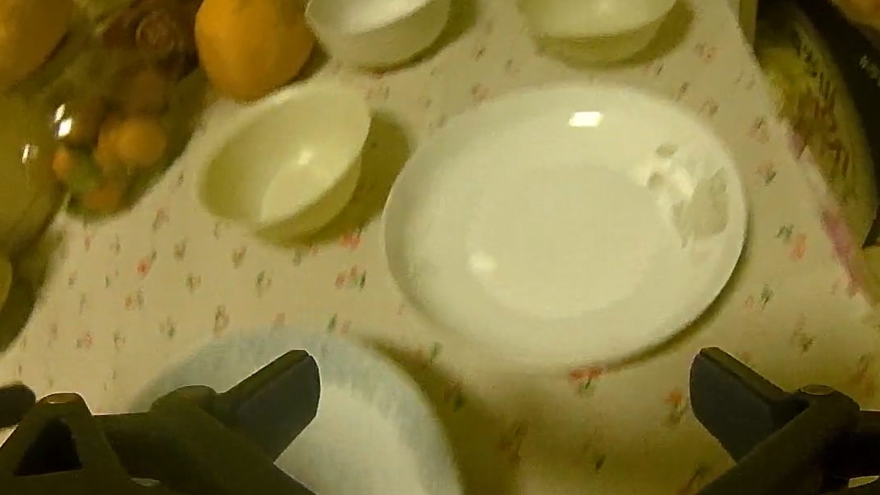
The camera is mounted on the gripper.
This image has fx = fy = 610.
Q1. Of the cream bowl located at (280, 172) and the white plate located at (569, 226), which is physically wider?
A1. white plate

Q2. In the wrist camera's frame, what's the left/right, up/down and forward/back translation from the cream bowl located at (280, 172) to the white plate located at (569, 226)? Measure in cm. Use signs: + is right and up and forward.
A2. [17.6, -3.3, -6.6]

